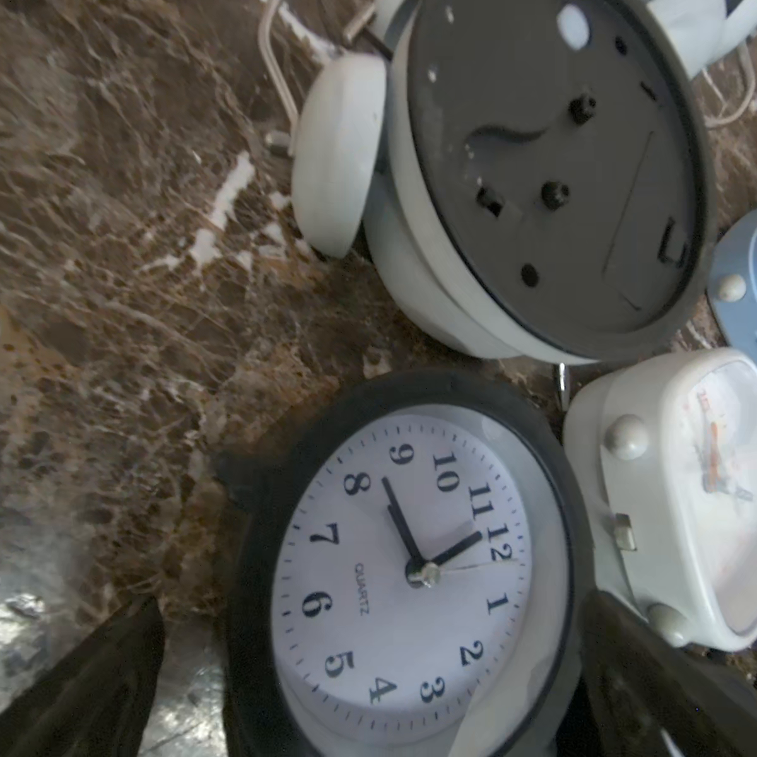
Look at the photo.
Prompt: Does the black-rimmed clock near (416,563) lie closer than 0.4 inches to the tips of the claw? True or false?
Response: false

